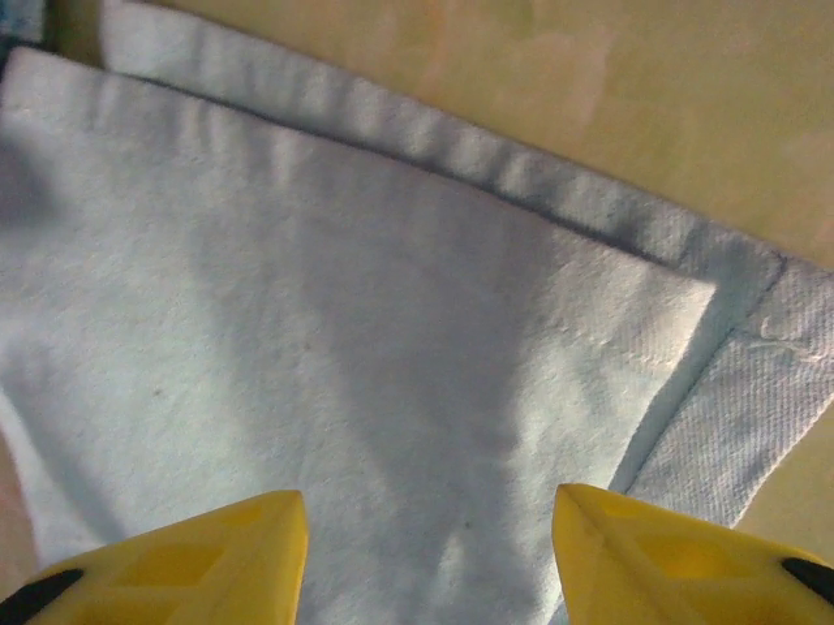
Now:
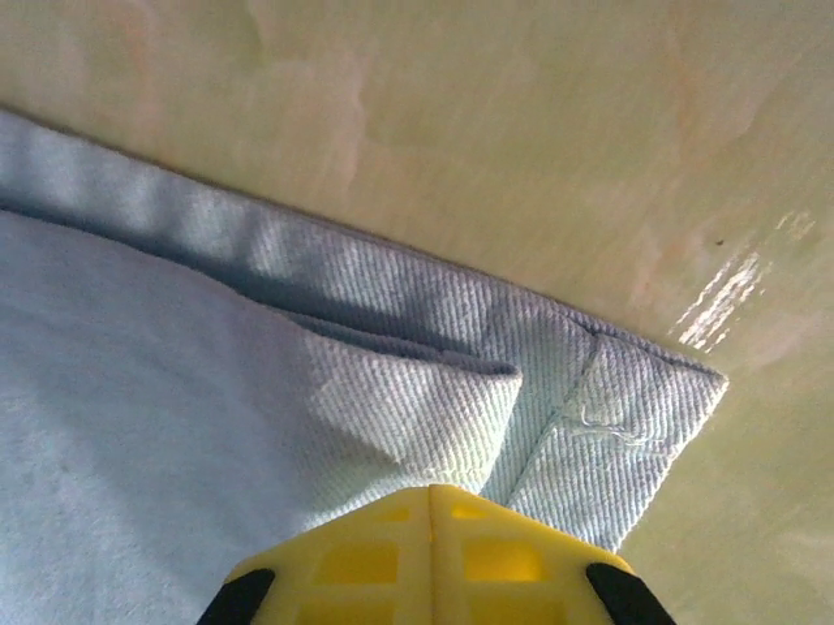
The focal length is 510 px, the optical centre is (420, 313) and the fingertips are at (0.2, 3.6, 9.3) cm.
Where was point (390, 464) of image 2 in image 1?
[598, 345]
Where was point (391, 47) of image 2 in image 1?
[637, 23]
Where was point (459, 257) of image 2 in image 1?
[666, 192]
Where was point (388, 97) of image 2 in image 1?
[628, 61]
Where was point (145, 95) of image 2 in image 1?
[435, 57]
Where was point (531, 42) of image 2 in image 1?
[758, 17]
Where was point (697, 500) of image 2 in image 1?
out of view
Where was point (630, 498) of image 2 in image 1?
[795, 415]
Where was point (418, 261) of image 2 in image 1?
[636, 190]
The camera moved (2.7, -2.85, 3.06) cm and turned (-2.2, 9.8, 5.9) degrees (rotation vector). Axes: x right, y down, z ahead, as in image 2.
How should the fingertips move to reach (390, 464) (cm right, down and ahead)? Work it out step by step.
Same point in image 1: (598, 345)
Lens distortion: small
Without the rotation = (598, 345) rotated by (2.2, -9.8, -5.9) degrees = (506, 311)
Disparity in y = 311 − 464 = -153 px
Pixels from centre = 311 − 313 = -2 px
Depth = (focal length × move down − pixels from centre × move ahead) / disparity = (510 × (-2.85) − (-2) × 3.06) / (-153) = (-1453.5 − (-6.12)) / (-153) = -1447.38 / (-153) = 9.5 cm
Right of the camera = (x − centre x) × depth / focal length = (390 − 420) × 9.5 / 510 = -0.6 cm
Down from the camera = (y − centre y) × depth / focal length = (464 − 313) × 9.5 / 510 = 2.8 cm
Offset = (right, down, depth) − fingertips = (-0.6, 2.8, 9.5) − (0.2, 3.6, 9.3) = (-0.8, -0.8, 0.2) cm
Between the fingers? yes
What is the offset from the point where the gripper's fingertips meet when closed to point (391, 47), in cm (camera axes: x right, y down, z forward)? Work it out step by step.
Same point in image 1: (637, 23)
Lens distortion: small
Without the rotation = (637, 23) rotated by (2.2, -9.8, -5.9) degrees = (514, -4)
Disparity in x = 514 − 391 = 123 px
Pixels from centre = 514 − 420 = 94 px
Depth = (focal length × move right − pixels from centre × move ahead) / disparity = (510 × 2.7 − 94 × 3.06) / 123 = (1377 − 287.64) / 123 = 1089.36 / 123 = 8.9 cm
Right of the camera = (x − centre x) × depth / focal length = (391 − 420) × 8.9 / 510 = -0.5 cm
Down from the camera = (y − centre y) × depth / focal length = (47 − 313) × 8.9 / 510 = -4.6 cm
Offset = (right, down, depth) − fingertips = (-0.5, -4.6, 8.9) − (0.2, 3.6, 9.3) = (-0.7, -8.2, -0.4) cm
Between the fingers? no
